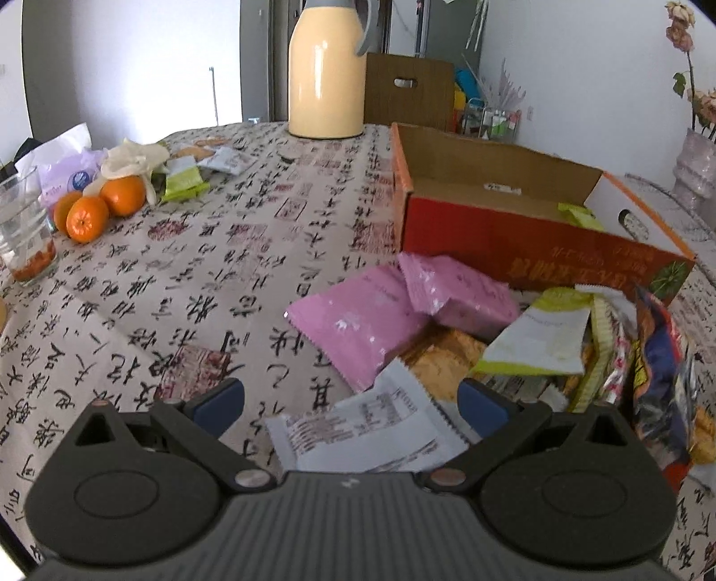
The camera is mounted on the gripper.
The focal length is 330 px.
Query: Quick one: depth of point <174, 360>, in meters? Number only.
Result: 0.2
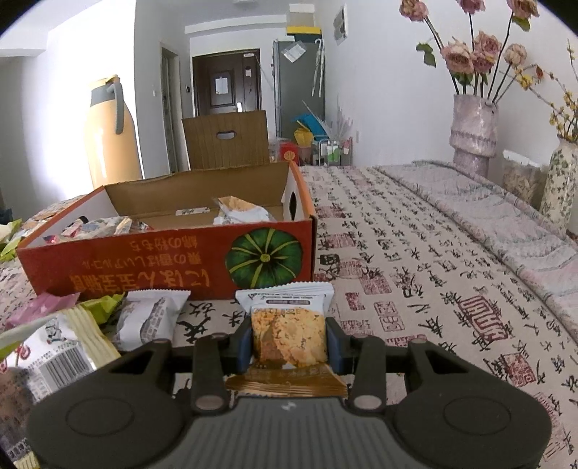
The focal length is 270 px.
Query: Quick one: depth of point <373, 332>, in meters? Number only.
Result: 0.2
